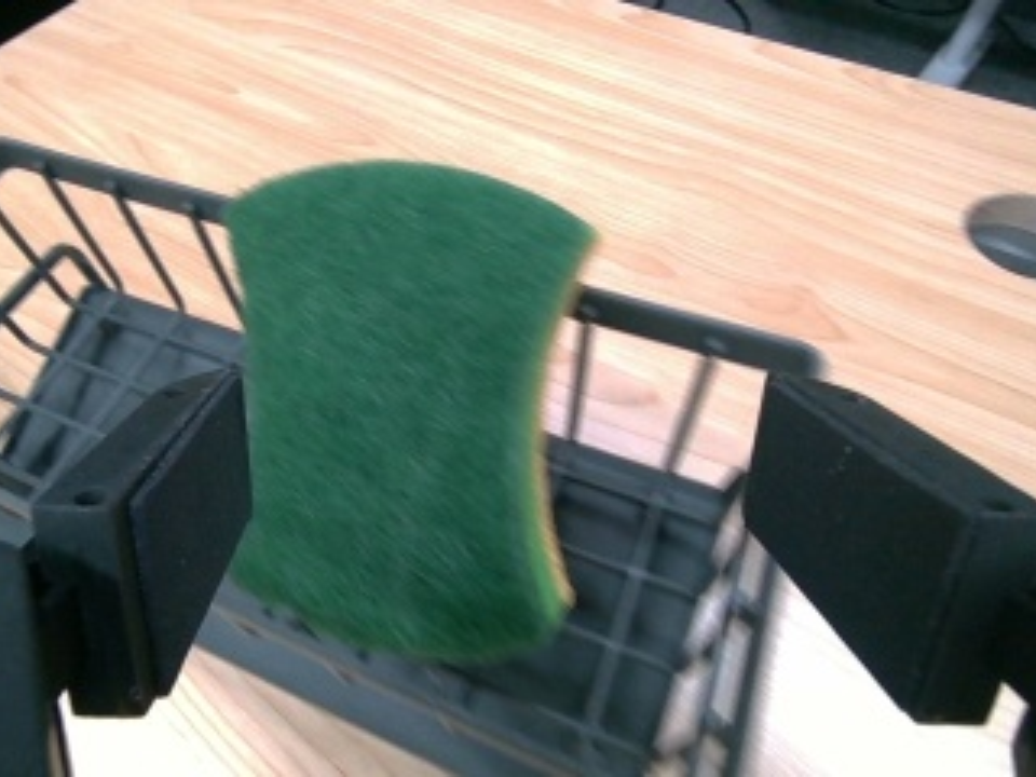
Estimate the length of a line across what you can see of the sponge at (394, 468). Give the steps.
Actual span ≈ 9.8 cm
Edge pixels: (383, 648), (413, 163)
Span in the image = √((413 - 383)² + (648 - 163)²) = 486 px
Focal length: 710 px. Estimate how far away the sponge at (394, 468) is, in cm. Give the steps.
Depth = focal length · actual span / span in the image = 710 · 9.8 / 486 = 14.3 cm
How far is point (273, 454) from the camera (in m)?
0.150
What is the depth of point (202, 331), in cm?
24.0
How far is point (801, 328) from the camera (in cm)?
26.6
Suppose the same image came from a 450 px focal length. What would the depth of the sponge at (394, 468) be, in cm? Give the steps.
Depth = focal length · actual span / span in the image = 450 · 9.8 / 486 = 9.1 cm
